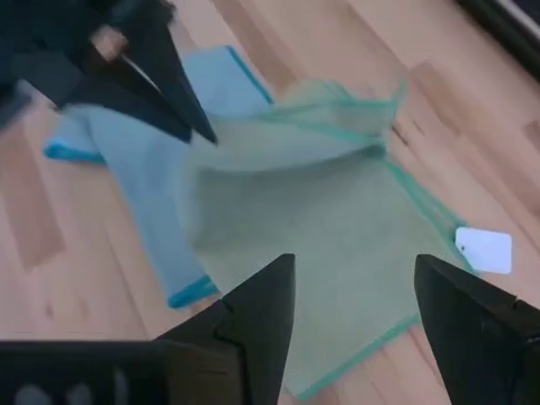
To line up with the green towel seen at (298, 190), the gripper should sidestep left.
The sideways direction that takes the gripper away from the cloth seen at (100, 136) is right.
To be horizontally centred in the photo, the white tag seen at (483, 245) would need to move left.
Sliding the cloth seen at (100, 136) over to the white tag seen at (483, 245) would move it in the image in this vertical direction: down.
